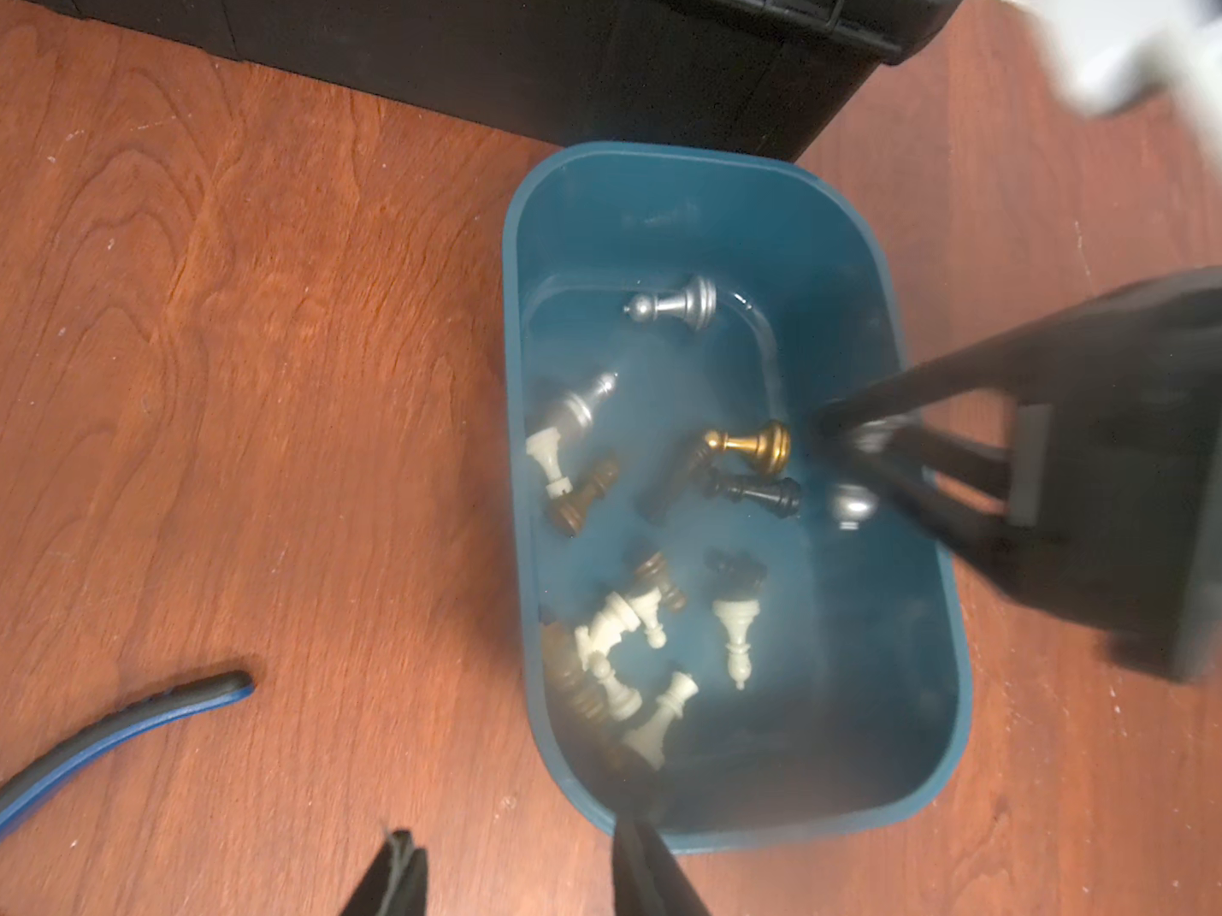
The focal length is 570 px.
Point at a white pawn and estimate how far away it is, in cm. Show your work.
Pixel: (643, 741)
Endpoints: (640, 754), (696, 683)
Apparent size = √((696 - 640)² + (754 - 683)²) = 90 px
Physical size ≈ 3.7 cm
Distance = focal length × physical size / apparent size = 570 × 3.7 / 90 = 23.4 cm
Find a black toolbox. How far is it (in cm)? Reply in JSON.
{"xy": [734, 70], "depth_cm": 24.7}
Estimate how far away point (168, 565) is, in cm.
23.0
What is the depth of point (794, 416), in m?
0.285
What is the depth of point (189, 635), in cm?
22.6
